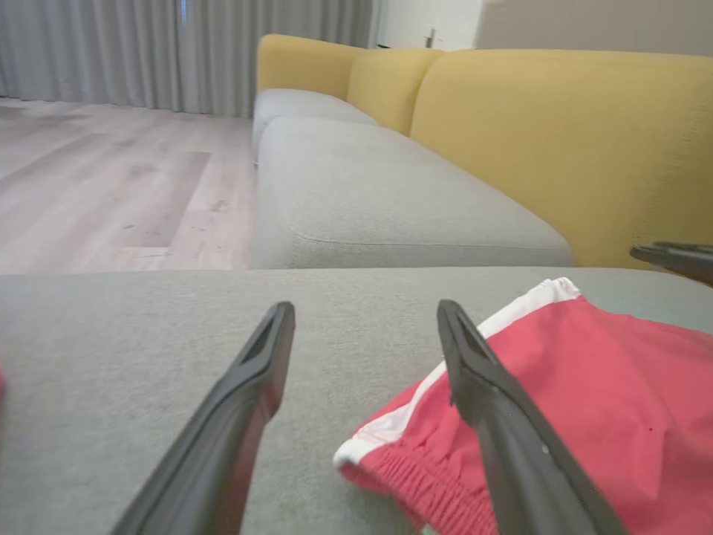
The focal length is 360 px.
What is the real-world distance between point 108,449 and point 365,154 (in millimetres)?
819

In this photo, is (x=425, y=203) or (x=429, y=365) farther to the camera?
(x=425, y=203)

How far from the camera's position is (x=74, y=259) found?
1.01 meters

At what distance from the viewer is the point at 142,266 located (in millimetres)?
1027

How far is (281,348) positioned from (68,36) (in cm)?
389.9

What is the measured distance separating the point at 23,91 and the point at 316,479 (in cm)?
402.0

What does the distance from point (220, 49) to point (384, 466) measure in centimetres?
365.2

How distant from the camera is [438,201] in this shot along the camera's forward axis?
2.193 ft

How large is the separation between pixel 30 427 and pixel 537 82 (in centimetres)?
104.3

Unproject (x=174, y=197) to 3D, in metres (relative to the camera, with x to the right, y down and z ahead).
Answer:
(-0.735, -0.283, 1.483)

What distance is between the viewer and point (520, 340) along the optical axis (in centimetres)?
25.3

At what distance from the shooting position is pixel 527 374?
0.23 meters

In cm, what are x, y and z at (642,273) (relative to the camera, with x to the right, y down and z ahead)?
(41.6, 0.9, 51.0)

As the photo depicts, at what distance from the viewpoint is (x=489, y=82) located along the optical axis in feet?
3.40

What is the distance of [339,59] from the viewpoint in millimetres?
2461

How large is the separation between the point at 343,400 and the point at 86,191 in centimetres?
164.3

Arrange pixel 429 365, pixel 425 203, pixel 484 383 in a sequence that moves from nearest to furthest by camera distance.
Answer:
pixel 484 383 → pixel 429 365 → pixel 425 203

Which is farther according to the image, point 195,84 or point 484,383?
point 195,84

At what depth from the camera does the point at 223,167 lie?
192.0cm

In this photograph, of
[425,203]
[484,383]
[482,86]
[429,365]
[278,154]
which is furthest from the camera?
[482,86]

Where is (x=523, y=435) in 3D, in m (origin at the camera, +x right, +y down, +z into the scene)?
(0.030, 0.030, 0.062)

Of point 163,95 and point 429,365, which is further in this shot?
point 163,95

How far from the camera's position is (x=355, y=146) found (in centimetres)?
95.8
